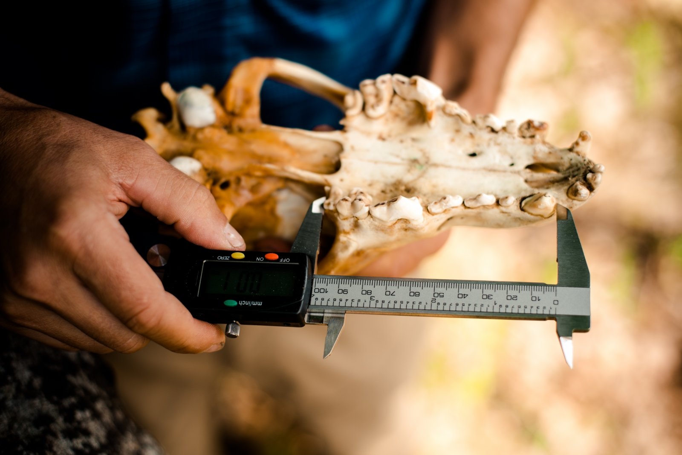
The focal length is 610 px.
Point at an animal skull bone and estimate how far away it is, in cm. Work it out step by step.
Location: (365, 160)
Edge pixels: (147, 140), (597, 184)
Apparent size = √((597 - 147)² + (184 - 140)²) = 452 px
Actual size ≈ 21.3 cm
Distance from the camera = focal length × actual size / apparent size = 610 × 21.3 / 452 = 28.7 cm
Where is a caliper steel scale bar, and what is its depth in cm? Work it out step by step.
Location: (453, 290)
Edge pixels: (312, 288), (588, 294)
Apparent size = √((588 - 312)² + (294 - 288)²) = 276 px
Actual size ≈ 11.4 cm
Distance from the camera = focal length × actual size / apparent size = 610 × 11.4 / 276 = 25.2 cm
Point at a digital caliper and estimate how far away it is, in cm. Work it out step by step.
Location: (339, 296)
Edge pixels: (148, 262), (588, 296)
Apparent size = √((588 - 148)² + (296 - 262)²) = 441 px
Actual size ≈ 18.2 cm
Distance from the camera = focal length × actual size / apparent size = 610 × 18.2 / 441 = 25.2 cm
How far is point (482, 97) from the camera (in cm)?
38.5
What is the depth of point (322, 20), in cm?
34.7
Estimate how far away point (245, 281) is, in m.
0.25
